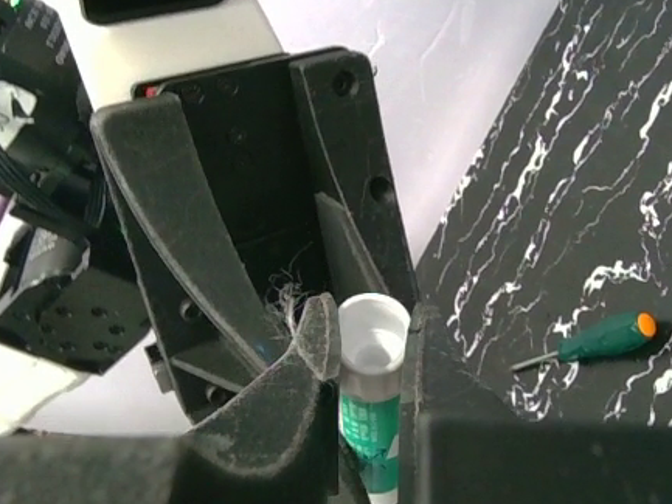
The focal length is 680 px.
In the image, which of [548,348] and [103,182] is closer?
[103,182]

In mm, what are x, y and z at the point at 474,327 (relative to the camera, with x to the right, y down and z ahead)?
(135, 74, 645)

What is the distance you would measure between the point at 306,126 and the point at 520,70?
22.01 inches

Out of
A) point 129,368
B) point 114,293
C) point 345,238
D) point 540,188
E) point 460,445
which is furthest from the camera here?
point 129,368

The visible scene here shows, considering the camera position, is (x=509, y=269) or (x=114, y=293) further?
(x=509, y=269)

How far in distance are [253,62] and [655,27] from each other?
1.517 feet

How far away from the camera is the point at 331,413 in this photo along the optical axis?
0.283 ft

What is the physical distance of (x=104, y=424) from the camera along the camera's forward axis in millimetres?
824

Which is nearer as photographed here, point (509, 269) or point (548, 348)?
point (548, 348)

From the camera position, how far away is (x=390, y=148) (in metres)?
0.750

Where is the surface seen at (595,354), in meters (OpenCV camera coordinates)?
(0.194, 0.077, 0.486)

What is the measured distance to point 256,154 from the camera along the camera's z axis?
197 mm

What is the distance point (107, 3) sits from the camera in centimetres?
18.2

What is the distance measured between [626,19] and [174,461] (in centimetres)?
62.8

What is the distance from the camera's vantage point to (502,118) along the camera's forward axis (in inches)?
27.37

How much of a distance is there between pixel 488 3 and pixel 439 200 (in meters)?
0.221

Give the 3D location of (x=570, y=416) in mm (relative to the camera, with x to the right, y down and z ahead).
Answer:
(182, 128, 506)

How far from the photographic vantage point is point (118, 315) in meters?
0.296

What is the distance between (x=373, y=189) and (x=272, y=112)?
0.120 feet

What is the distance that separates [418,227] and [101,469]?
76.1 cm

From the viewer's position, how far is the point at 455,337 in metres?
0.669

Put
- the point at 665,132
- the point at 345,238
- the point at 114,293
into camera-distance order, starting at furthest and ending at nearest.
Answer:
the point at 665,132 → the point at 114,293 → the point at 345,238

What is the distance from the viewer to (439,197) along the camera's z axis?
2.513 ft
